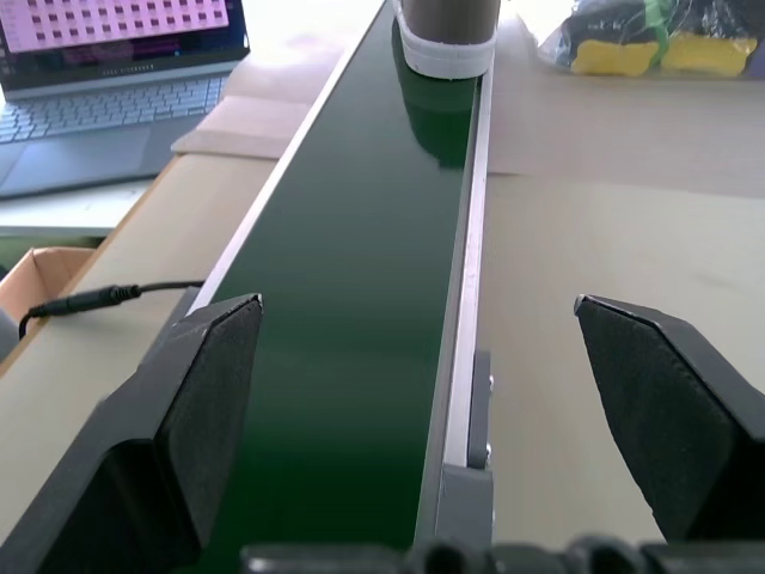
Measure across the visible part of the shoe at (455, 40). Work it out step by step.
True size: about 5.4 cm
Edges: (402, 40), (494, 40)
Size in pixels = 494 - 402 = 92 px
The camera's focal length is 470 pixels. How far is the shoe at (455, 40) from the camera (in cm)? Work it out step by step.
Depth = focal length * true size / size in pixels = 470 * 5.4 / 92 = 27.6 cm
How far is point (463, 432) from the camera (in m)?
0.12
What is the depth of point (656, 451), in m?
0.08
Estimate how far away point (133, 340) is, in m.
0.23
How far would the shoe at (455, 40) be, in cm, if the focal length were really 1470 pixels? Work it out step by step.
Depth = focal length * true size / size in pixels = 1470 * 5.4 / 92 = 86.3 cm
